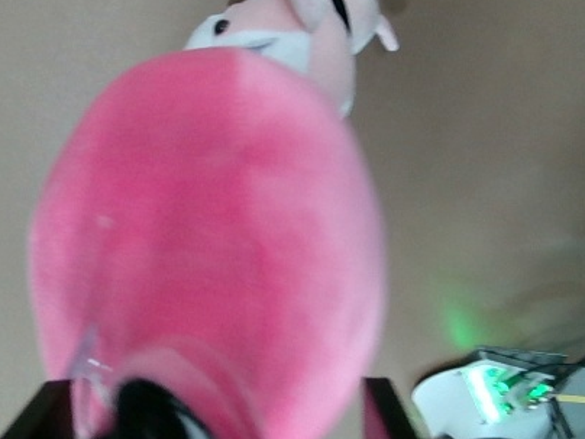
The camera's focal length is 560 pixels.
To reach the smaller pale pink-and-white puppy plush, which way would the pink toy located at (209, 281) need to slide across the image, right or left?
Right
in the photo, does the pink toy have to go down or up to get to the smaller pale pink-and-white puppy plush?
Up
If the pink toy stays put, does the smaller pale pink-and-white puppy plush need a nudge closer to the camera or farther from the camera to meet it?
Closer
